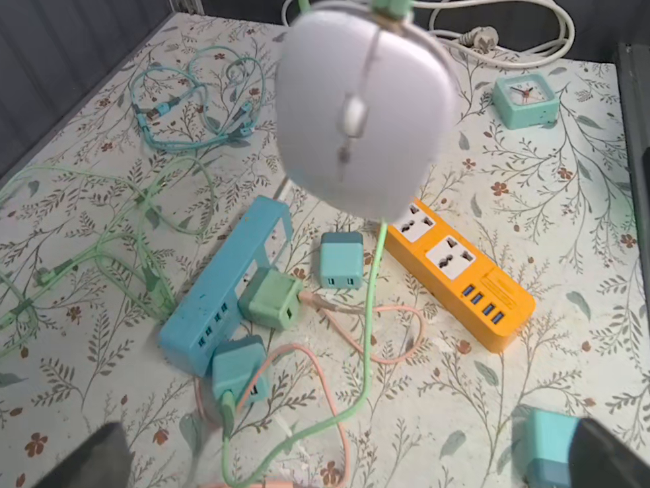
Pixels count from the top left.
**Tell me how much farther the gripper must advance to line up with the white wireless mouse located at (x=365, y=84).
(A) 9.2 cm (B) 4.8 cm**
B

**Lateral shift needed to align the end effector with the blue power strip located at (x=202, y=324)?
(A) left 11.3 cm (B) right 11.3 cm**
A

**How far are the pincers' tips from the orange power strip located at (x=479, y=293)?
(A) 49.9 cm (B) 19.2 cm (C) 31.0 cm (D) 80.3 cm**
C

